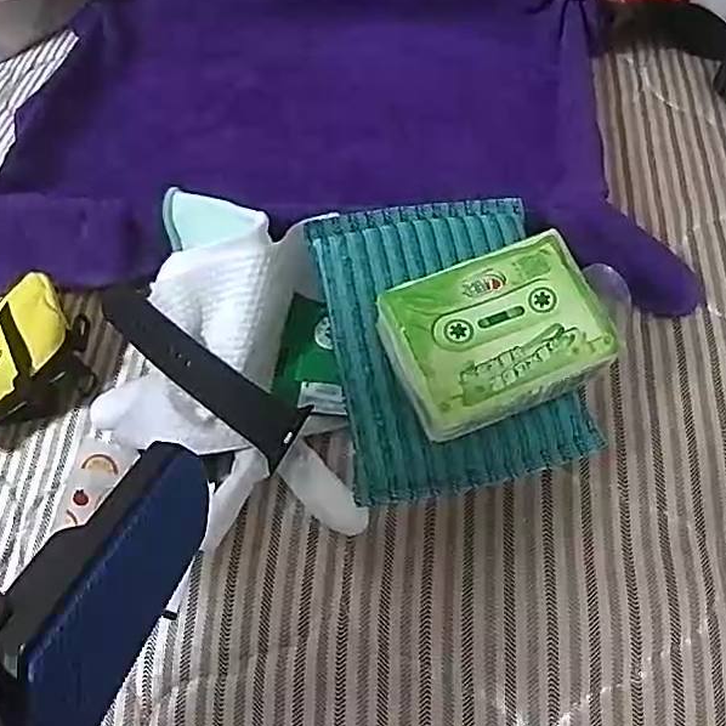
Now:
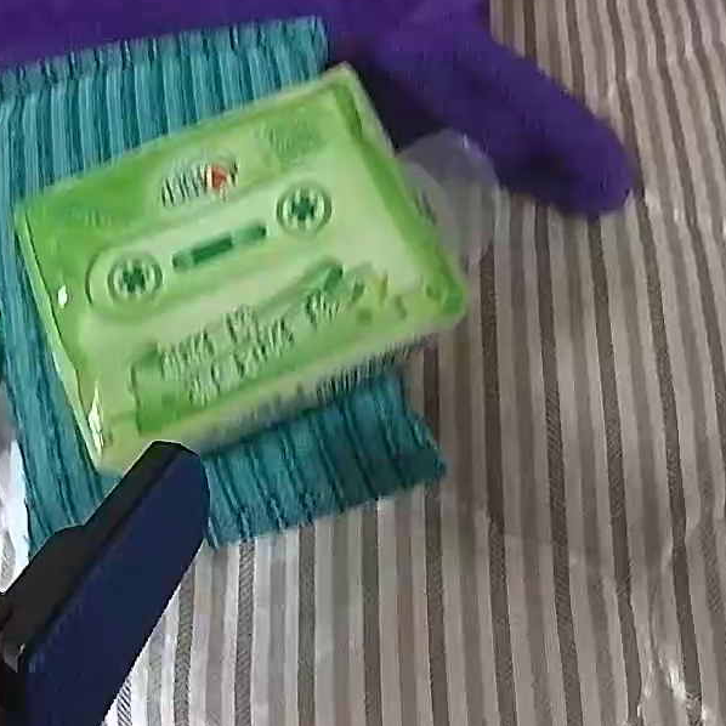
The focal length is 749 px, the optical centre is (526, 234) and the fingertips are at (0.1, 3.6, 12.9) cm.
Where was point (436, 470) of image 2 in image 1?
[596, 448]
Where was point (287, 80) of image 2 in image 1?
[508, 234]
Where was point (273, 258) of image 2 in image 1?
[529, 322]
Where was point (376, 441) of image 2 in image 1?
[568, 424]
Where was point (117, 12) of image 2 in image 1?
[348, 179]
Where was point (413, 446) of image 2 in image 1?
[586, 431]
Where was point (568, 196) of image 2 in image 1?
[660, 306]
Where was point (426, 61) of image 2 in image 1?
[569, 223]
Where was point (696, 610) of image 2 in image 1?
out of view
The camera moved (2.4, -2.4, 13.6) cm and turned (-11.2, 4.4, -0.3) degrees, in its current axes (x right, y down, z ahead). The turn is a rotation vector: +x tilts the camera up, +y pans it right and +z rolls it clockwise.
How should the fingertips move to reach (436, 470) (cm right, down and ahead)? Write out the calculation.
Match in image 1: (596, 448)
Lens distortion: small
Corrected for the turn = (596, 448) rotated by (11.2, -4.4, 0.3) degrees = (536, 296)
Parallax in y = 296 - 470 = -174 px
Pixels from centre = 296 - 234 = 62 px
Depth = (focal length * move down - pixels from centre * move ahead) / parallax = (749 * (-2.4) - 62 * 13.6) / (-174) = (-1797.6 - 843.2) / (-174) = -2640.8 / (-174) = 15.2 cm
Right of the camera: about -1.9 cm
Down from the camera: about 5.0 cm
Offset = (right, down, depth) - fingertips = (-1.9, 5.0, 15.2) - (0.1, 3.6, 12.9) = (-2.0, 1.4, 2.3) cm
If I closed now, would that point be between the fingertips? no
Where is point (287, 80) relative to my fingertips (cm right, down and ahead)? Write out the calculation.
Match in image 1: (508, 234)
Lens distortion: too large to triangulate
Depth: about 16.6 cm
Right of the camera: about -5.6 cm
Down from the camera: about -3.6 cm
Offset = (right, down, depth) - fingertips = (-5.6, -3.6, 16.6) - (0.1, 3.6, 12.9) = (-5.7, -7.2, 3.7) cm
If I closed now, would that point be between the fingertips? no
